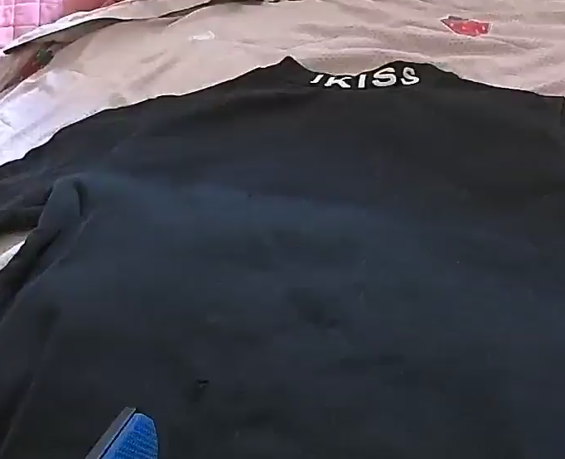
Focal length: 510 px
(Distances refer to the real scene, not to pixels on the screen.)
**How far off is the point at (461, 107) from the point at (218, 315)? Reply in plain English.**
distance from the point at (218, 315) to the point at (461, 107) is roughly 25.4 centimeters

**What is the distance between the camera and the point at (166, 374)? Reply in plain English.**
The point at (166, 374) sits 23.6 centimeters from the camera.

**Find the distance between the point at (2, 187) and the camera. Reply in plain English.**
From the lens, the point at (2, 187) is about 42.3 centimeters away.

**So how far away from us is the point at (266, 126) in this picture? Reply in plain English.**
The distance from the camera to the point at (266, 126) is 40.1 centimeters.

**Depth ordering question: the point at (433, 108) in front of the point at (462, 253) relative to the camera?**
no

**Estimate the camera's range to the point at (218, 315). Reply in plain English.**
By my estimate, the point at (218, 315) is 25.9 centimeters from the camera.

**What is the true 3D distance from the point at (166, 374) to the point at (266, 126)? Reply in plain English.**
The Euclidean distance from the point at (166, 374) to the point at (266, 126) measures 22.8 centimeters.

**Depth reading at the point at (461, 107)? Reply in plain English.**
The point at (461, 107) sits 37.8 centimeters from the camera.

